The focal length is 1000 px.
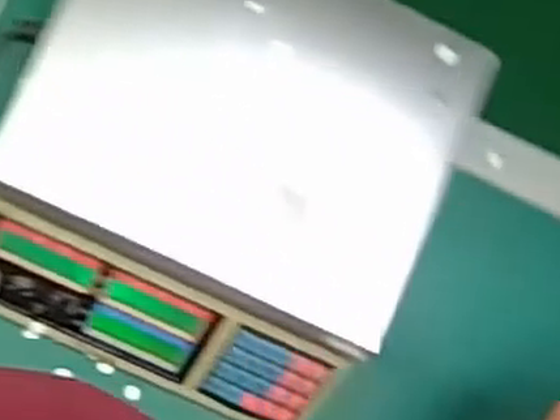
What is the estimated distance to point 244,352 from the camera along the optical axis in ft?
2.225

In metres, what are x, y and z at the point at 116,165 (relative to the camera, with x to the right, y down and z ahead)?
(-0.105, -0.029, 0.639)

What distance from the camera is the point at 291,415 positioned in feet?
2.309

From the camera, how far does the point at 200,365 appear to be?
687mm

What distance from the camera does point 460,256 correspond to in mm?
820

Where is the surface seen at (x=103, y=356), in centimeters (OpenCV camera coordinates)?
(-12.5, 10.4, 69.5)

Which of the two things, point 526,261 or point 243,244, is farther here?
point 526,261

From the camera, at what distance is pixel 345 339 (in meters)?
0.664

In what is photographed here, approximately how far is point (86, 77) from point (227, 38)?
9.5 centimetres

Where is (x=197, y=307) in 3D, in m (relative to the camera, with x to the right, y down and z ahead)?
(-0.055, 0.065, 0.661)

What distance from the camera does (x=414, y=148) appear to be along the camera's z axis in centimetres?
68.5

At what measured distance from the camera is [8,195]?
2.045 feet

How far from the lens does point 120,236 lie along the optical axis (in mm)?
632

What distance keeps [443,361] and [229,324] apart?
22.3 centimetres

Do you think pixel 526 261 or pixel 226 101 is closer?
pixel 226 101

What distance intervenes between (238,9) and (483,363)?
350 millimetres

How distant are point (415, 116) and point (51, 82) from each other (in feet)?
0.786

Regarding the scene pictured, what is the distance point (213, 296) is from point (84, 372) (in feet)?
0.394

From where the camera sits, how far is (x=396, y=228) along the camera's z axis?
0.686 m

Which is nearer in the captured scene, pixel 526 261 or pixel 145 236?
pixel 145 236

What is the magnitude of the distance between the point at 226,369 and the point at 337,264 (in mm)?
106
